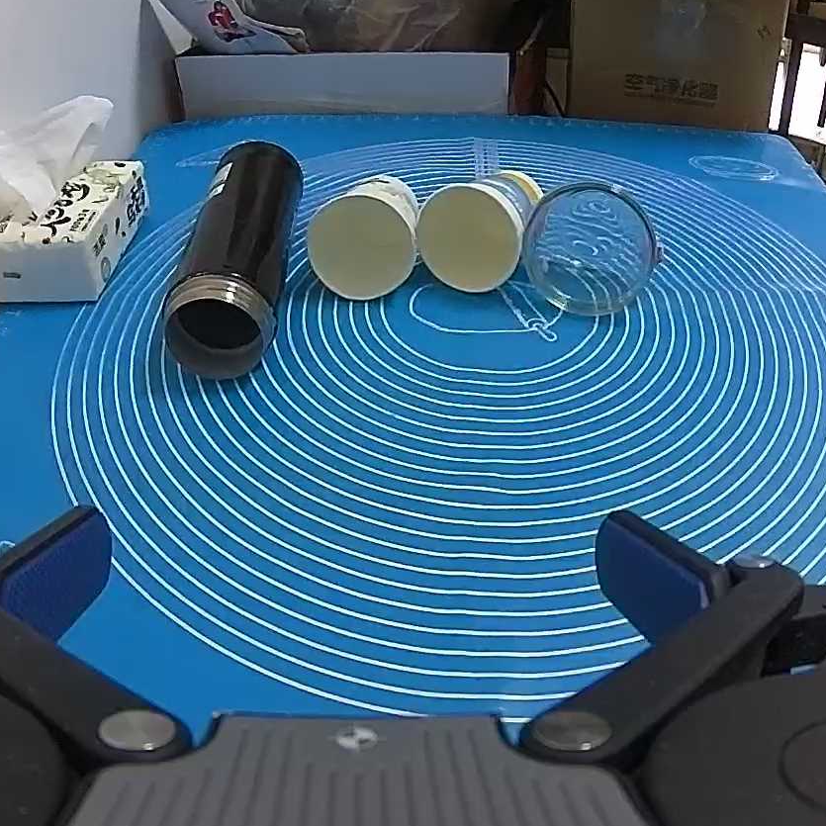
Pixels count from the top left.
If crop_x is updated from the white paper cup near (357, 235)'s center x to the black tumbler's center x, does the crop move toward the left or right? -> left
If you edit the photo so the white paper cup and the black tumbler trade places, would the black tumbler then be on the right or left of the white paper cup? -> right
